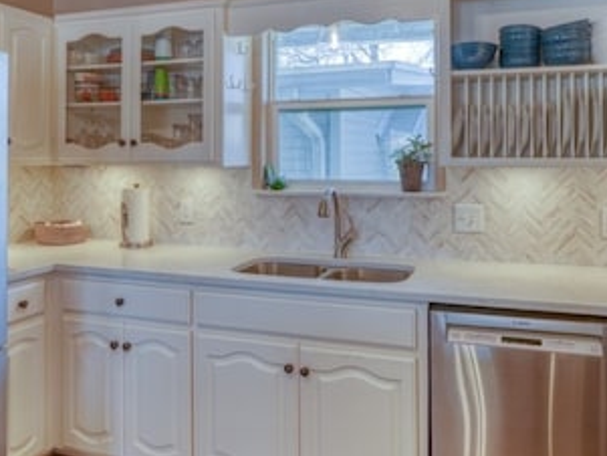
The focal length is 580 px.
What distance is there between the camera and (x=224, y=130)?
2706mm

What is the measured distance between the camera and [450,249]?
2.63 m

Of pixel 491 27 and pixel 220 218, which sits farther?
pixel 220 218

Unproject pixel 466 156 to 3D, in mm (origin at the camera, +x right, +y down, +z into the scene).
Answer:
(678, -303, 2362)

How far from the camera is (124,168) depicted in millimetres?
3225

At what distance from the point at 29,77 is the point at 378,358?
221 cm

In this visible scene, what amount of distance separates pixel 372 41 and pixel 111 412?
79.5 inches

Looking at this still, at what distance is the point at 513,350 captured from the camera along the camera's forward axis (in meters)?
1.98

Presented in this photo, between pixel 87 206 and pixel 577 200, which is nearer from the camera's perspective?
pixel 577 200

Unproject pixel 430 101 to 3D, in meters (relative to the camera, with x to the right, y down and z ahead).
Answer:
(0.58, -0.58, 2.58)

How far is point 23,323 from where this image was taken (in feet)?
8.28

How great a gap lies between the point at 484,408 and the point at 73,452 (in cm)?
181

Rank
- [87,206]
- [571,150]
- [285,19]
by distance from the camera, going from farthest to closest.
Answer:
[87,206], [285,19], [571,150]

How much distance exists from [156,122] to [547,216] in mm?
1900

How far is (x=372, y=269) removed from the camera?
8.61 ft

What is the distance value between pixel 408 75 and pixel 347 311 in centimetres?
115

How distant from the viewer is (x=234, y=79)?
2.76 metres

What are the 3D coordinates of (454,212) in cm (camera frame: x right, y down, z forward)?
(68, -8, 259)

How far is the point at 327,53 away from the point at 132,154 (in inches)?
43.3

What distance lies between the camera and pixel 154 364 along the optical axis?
8.25 ft

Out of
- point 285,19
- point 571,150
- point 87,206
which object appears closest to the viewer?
point 571,150

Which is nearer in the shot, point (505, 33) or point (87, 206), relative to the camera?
point (505, 33)

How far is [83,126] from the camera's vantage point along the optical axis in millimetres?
3053
